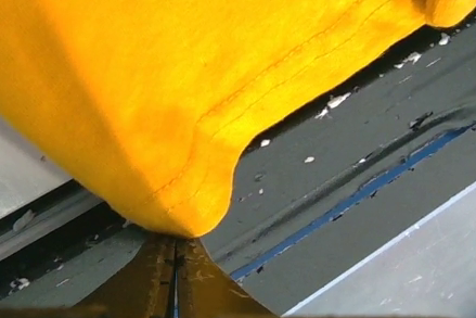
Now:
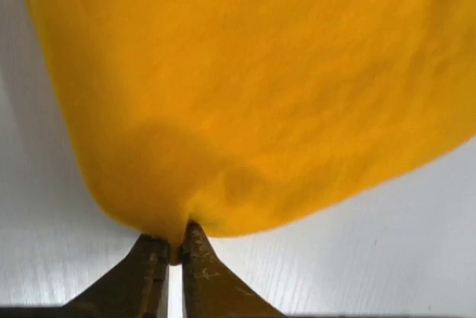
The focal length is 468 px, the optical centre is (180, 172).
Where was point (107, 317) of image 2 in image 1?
on the gripper
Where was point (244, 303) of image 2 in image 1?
on the gripper
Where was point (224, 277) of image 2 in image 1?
on the gripper
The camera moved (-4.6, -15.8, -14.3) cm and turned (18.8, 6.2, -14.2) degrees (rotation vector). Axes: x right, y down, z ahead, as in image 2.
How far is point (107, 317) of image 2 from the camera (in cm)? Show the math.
Match in image 1: it moves with the camera, so can't triangulate
Estimated depth ≈ 7.5 cm
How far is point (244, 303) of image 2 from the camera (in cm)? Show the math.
Match in image 1: it moves with the camera, so can't triangulate
Estimated depth ≈ 8.3 cm
